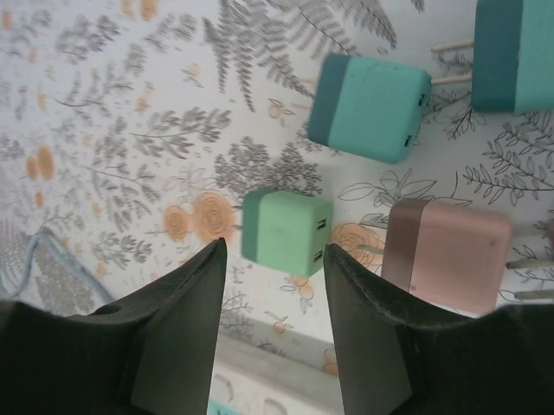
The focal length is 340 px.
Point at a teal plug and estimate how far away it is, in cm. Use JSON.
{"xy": [286, 224], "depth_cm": 17.8}
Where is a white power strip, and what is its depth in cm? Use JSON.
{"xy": [254, 382], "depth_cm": 20.7}
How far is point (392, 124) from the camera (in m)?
0.141
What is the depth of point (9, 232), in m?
0.485
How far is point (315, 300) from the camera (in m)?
0.208
